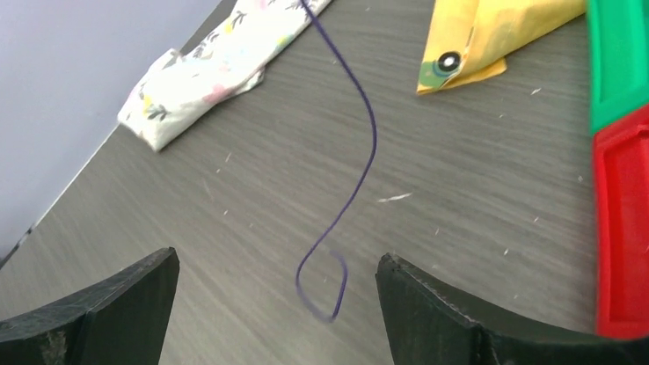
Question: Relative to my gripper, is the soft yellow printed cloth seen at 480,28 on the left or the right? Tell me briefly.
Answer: Right!

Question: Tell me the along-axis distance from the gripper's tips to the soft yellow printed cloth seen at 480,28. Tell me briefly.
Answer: About 19.0 centimetres.

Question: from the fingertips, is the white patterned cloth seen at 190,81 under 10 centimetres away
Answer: No.

